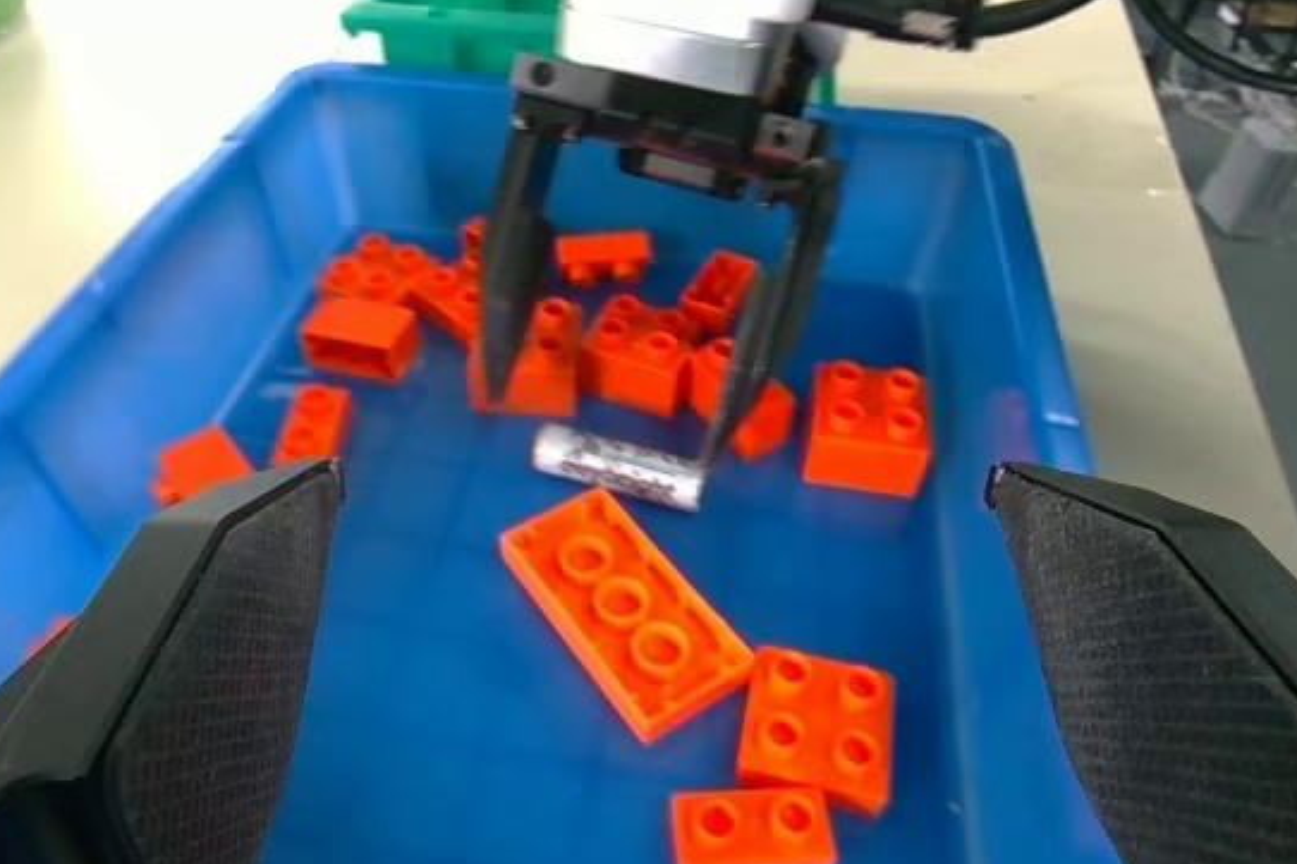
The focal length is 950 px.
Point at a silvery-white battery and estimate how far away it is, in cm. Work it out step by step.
Pixel: (647, 475)
Opposite edges: (534, 442), (702, 489)
Size in pixels = √((702 - 534)² + (489 - 442)²) = 174 px
Physical size ≈ 4.8 cm
Distance from the camera = focal length · physical size / size in pixels = 950 · 4.8 / 174 = 26.2 cm
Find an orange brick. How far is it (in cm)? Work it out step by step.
Pixel: (659, 649)
Opposite edges: (554, 510), (705, 709)
Size in pixels = √((705 - 554)² + (709 - 510)²) = 250 px
Physical size ≈ 6.0 cm
Distance from the camera = focal length · physical size / size in pixels = 950 · 6.0 / 250 = 22.8 cm
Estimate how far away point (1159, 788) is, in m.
0.07
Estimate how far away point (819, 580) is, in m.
0.23
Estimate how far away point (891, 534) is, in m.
0.24
